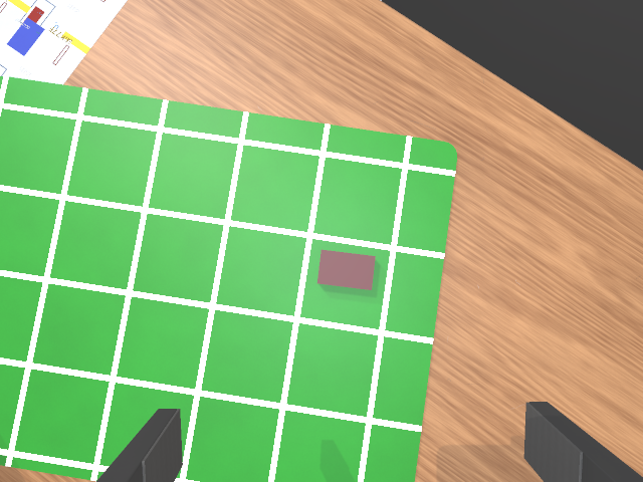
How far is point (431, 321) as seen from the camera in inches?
9.10

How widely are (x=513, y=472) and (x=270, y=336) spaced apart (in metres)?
0.16

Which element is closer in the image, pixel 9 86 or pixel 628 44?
pixel 9 86

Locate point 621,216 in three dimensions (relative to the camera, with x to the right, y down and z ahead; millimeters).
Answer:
(185, -15, 238)

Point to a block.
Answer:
(346, 269)

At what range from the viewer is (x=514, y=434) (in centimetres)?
22.9

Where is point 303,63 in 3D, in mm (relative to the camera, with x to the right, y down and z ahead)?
(-11, -113, 246)

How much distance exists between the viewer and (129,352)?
0.23 meters

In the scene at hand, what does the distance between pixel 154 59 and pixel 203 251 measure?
0.420 feet

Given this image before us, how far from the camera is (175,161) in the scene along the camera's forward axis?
0.785ft

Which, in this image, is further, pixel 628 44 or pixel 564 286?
pixel 628 44

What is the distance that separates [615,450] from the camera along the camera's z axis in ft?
0.75

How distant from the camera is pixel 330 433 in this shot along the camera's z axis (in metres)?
0.23

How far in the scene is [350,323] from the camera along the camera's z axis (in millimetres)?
231

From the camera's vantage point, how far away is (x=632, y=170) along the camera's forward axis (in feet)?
0.79

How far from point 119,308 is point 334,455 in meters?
0.15

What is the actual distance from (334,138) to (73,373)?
212 mm
